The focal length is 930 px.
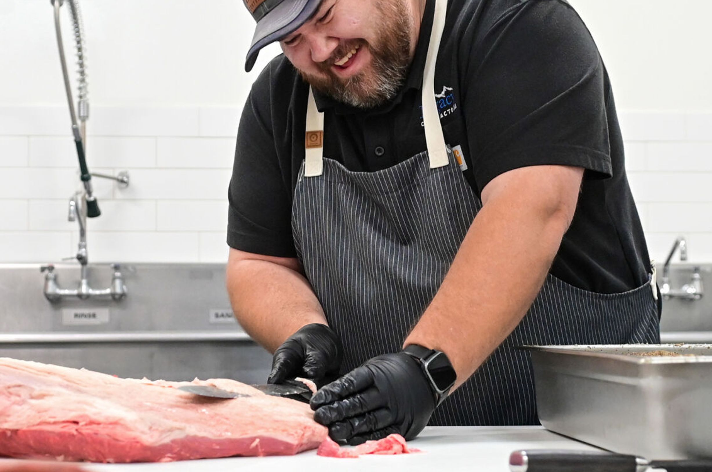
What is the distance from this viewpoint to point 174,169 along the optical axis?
4114 mm

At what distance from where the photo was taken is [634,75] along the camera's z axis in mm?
4331

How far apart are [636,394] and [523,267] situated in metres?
0.48

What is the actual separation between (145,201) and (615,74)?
2221 millimetres

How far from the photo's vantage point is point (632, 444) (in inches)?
50.1

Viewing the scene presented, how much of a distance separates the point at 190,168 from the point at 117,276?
596 millimetres

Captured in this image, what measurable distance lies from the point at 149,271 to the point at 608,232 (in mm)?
2372

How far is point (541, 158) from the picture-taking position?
1.78m

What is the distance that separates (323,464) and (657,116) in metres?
3.45

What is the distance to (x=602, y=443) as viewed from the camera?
1.38m

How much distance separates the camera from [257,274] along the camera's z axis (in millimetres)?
2280

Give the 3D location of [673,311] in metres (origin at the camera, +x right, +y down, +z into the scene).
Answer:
(1.39, 0.33, 4.11)

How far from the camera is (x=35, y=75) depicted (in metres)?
4.06

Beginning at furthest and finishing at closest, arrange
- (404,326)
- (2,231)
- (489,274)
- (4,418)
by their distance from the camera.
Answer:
(2,231)
(404,326)
(489,274)
(4,418)

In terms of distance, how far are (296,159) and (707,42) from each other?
2.83 meters

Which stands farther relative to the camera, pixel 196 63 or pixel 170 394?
pixel 196 63

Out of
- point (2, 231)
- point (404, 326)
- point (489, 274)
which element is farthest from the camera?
point (2, 231)

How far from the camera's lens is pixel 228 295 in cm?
342

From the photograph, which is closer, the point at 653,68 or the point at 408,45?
the point at 408,45

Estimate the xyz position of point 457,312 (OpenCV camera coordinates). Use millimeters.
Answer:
(179, 135, 1651)

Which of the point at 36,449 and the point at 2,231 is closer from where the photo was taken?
the point at 36,449

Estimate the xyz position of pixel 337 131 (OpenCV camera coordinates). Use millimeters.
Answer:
(-43, -240, 2141)

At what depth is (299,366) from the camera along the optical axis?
1.90 m
